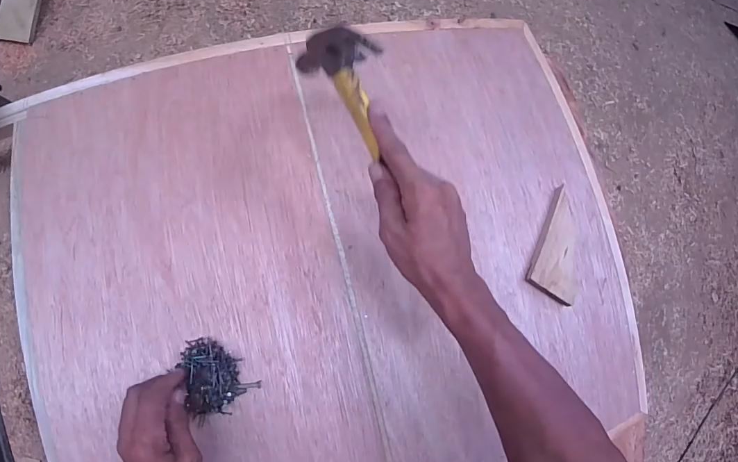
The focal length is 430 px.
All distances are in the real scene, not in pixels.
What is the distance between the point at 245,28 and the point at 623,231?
0.886m

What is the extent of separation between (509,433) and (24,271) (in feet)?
1.921

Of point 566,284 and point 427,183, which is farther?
point 566,284

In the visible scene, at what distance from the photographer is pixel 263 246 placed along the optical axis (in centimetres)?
49.1

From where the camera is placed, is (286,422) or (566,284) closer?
(286,422)

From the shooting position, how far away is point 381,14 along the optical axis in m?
0.780

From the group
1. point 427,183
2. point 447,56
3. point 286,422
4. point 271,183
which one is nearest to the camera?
point 427,183

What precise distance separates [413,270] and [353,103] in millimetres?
166

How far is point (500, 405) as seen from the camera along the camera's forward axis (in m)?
0.343

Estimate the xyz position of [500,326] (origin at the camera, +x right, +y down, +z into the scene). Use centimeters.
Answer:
(11.7, 8.3, 35.7)

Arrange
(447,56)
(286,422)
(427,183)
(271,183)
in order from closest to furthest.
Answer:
(427,183)
(286,422)
(271,183)
(447,56)

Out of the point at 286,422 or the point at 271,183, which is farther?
the point at 271,183

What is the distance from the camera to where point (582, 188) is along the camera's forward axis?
1.989ft

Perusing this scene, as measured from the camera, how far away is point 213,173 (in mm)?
499

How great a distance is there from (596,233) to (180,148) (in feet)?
1.991

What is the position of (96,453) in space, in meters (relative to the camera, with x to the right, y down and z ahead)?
(-0.316, 0.273, 0.382)

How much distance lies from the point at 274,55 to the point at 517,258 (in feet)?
1.424

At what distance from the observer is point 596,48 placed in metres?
0.916

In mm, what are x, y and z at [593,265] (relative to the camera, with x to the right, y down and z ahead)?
(341, 52, 578)

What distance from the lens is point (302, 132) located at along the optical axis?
0.536 meters

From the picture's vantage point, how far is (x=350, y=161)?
0.539 meters

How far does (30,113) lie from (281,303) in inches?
18.53

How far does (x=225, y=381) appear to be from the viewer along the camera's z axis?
42.3 cm
